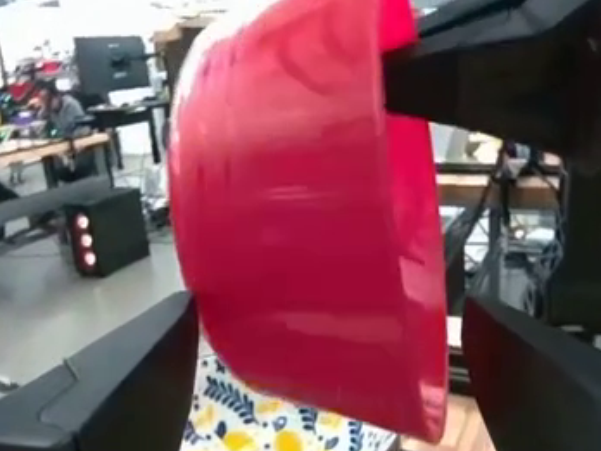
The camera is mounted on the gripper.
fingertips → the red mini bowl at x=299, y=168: 1.3 in.
